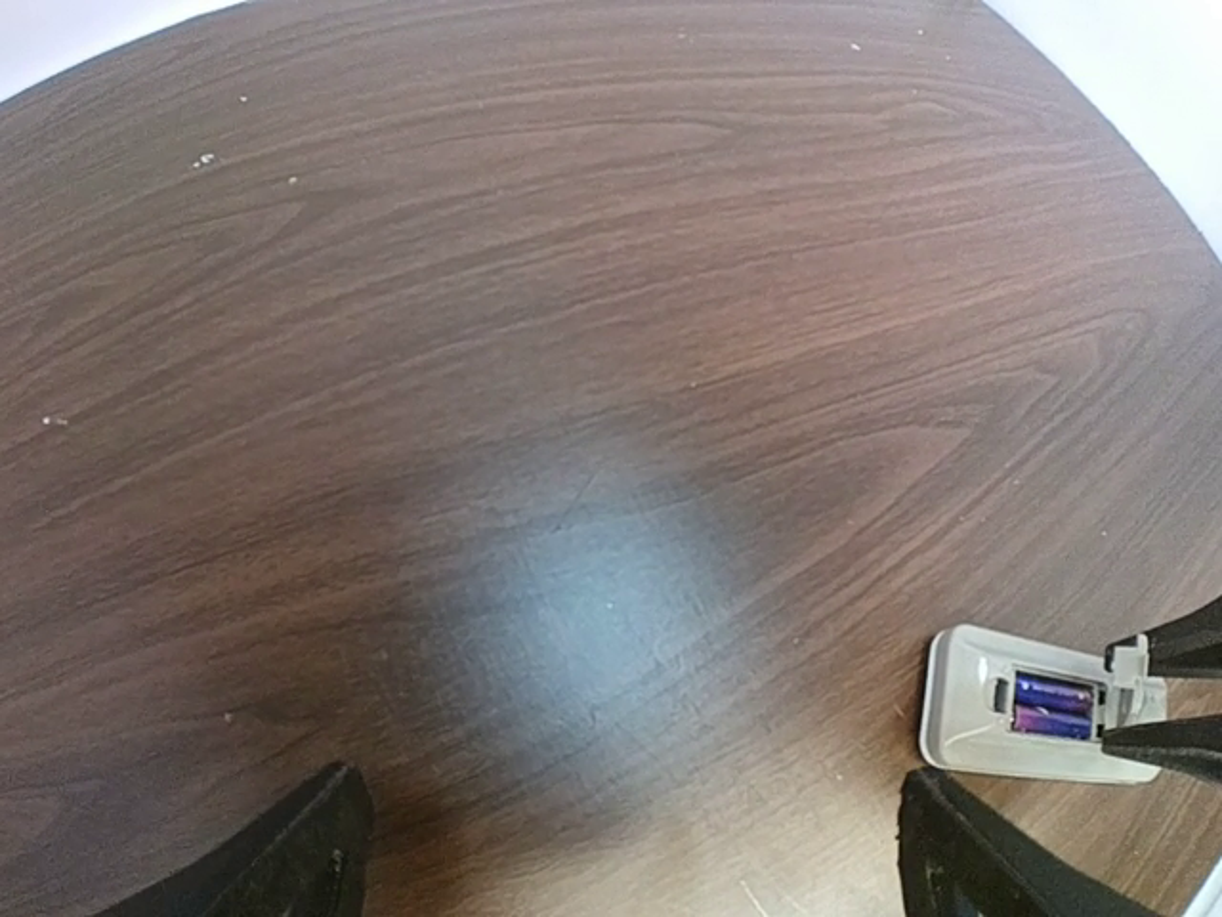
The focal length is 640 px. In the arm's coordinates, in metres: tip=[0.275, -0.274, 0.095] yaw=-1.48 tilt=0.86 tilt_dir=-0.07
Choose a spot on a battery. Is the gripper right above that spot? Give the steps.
Battery: pixel (1041, 692)
Going straight down, the gripper lands at: (577, 781)
Error right in the picture ≈ 0.158 m
Error up in the picture ≈ 0.018 m
Picture right, in the arm's axes = (cos(yaw), sin(yaw)) = (cos(-1.48), sin(-1.48)) = (0.091, -0.996)
Picture up, in the arm's axes = (-sin(yaw), cos(yaw)) = (0.996, 0.091)
Move = error right × picture right + error up × picture up = 0.158 × (0.091, -0.996) + 0.018 × (0.996, 0.091) = (0.032, -0.156) m
Goal = tip + move = (0.275, -0.274) + (0.032, -0.156) = (0.307, -0.430) m
Distance to move = √(0.032² + (-0.156)²) = 0.159 m
Lined up (within 0.02 m)? 0.159 ≥ 0.02, so no
